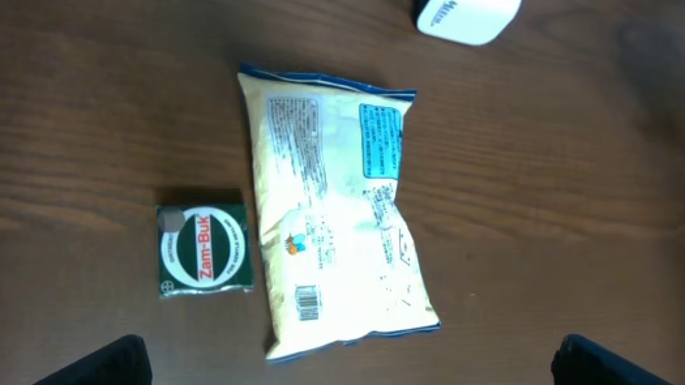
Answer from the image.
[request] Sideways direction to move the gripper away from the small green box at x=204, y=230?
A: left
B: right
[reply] B
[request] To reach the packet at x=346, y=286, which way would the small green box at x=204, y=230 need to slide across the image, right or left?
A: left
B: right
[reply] B
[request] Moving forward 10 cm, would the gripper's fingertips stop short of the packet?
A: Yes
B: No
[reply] A
